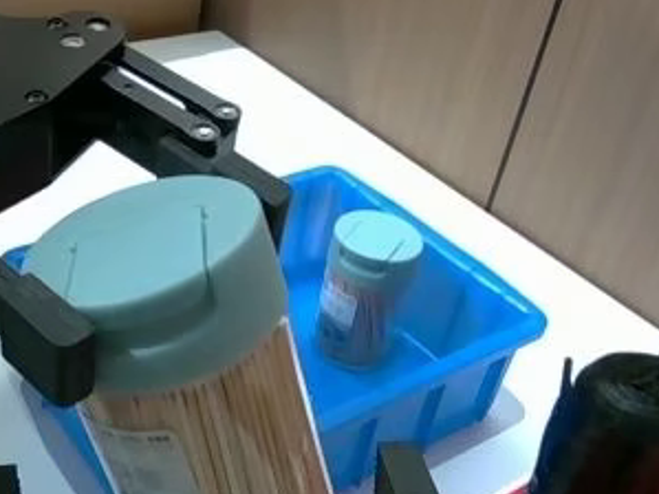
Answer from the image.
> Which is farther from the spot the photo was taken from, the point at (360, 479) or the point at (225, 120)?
The point at (360, 479)
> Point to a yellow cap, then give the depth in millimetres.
Not in this picture
